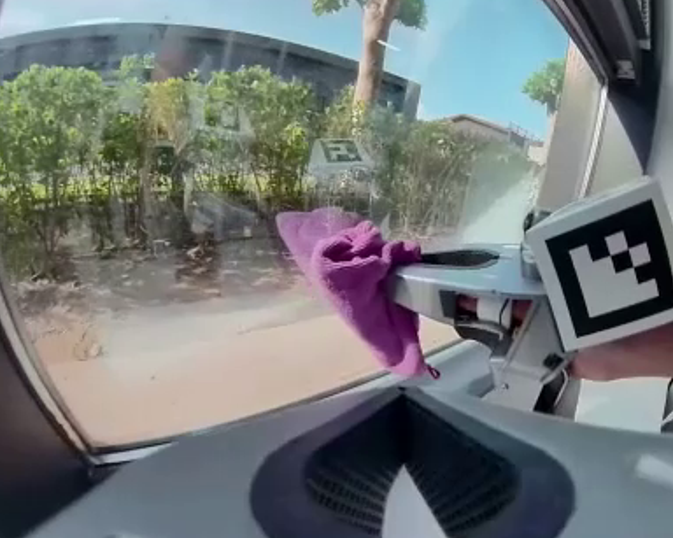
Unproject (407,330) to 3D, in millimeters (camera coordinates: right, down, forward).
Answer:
(58, 52, 213)

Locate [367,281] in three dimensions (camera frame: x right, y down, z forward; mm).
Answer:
(22, 9, 194)

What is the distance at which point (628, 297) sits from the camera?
0.071m

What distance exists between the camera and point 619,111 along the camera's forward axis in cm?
30.7

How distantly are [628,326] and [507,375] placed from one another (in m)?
0.080

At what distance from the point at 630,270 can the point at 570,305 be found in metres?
0.031

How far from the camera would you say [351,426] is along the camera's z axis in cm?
7.6

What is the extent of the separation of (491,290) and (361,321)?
4.28 inches

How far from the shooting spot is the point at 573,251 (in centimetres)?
8.4

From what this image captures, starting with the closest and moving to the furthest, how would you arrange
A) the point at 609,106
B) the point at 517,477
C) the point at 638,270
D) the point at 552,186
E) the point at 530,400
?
the point at 517,477, the point at 638,270, the point at 530,400, the point at 609,106, the point at 552,186

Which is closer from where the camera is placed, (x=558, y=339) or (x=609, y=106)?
(x=558, y=339)

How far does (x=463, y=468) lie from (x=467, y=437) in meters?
0.013

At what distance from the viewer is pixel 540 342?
0.349 feet

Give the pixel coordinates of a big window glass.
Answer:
(221, 137)

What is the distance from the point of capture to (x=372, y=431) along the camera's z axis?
0.278 feet

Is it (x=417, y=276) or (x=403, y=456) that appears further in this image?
(x=417, y=276)

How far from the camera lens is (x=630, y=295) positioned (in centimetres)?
7.0

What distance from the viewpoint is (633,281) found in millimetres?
68
